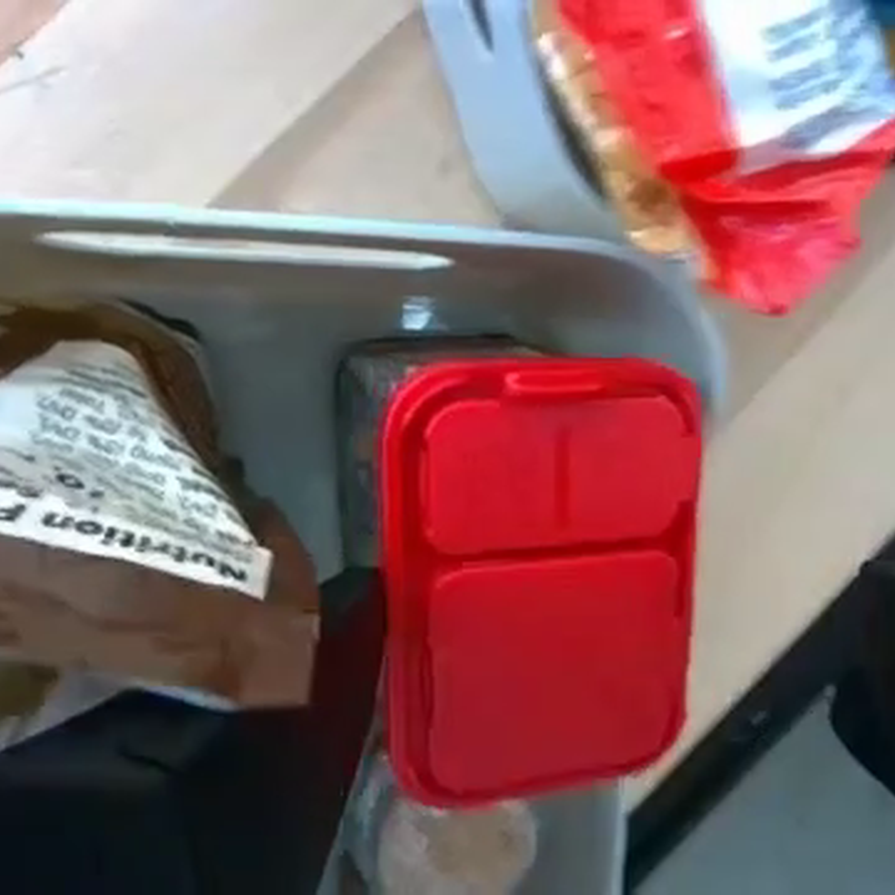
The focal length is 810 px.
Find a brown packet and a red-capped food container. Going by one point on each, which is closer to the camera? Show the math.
Brown packet: at (41, 476), depth ≈ 8.5 cm
Red-capped food container: at (538, 446), depth ≈ 10.6 cm
Depths: 8.5 < 10.6
Closer to the camera: brown packet
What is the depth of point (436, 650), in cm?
10.6
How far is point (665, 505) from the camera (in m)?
0.113
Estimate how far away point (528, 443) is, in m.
0.106
